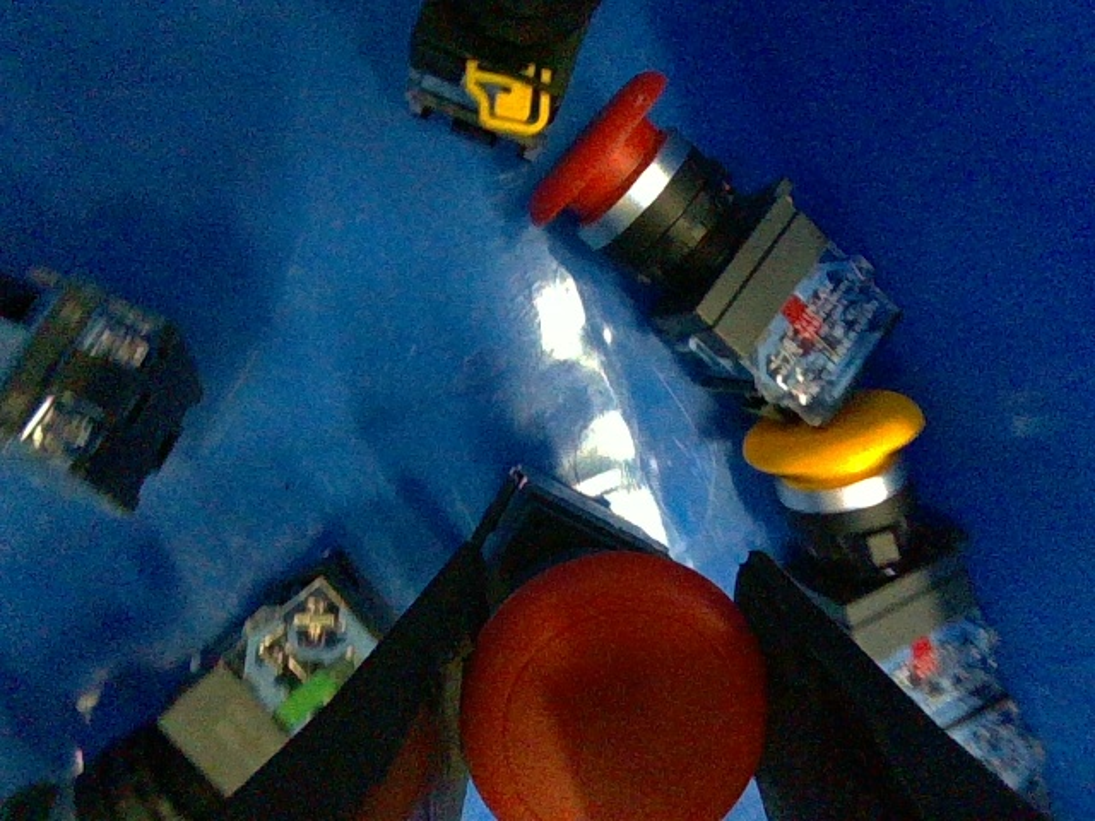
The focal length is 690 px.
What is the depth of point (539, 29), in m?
0.110
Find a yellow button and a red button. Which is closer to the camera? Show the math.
Yellow button: at (834, 433), depth ≈ 14.0 cm
Red button: at (611, 690), depth ≈ 7.5 cm
Compare the depths: 7.5 < 14.0
Answer: red button
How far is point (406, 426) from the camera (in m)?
0.150
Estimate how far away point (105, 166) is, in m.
0.137
